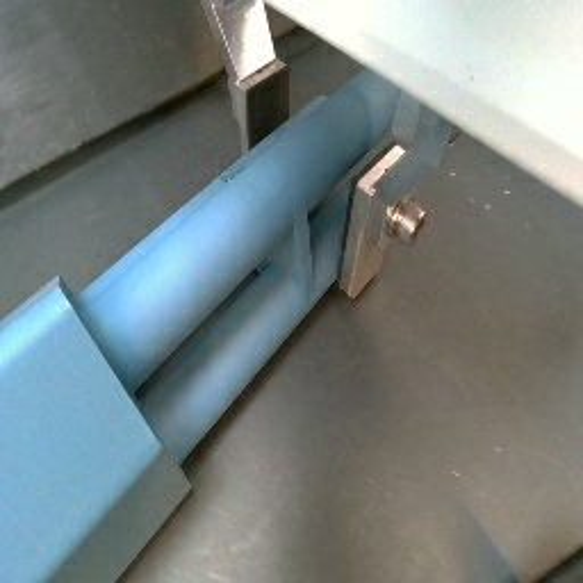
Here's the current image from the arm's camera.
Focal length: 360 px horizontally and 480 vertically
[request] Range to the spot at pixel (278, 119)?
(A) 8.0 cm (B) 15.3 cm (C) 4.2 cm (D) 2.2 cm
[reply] B
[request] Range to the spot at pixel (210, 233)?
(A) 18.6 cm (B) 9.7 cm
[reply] B
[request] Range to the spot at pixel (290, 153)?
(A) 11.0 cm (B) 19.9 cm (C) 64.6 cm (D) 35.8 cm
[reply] A
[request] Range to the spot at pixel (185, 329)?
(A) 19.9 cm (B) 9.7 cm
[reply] B
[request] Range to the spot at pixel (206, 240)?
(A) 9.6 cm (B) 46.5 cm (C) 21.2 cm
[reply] A
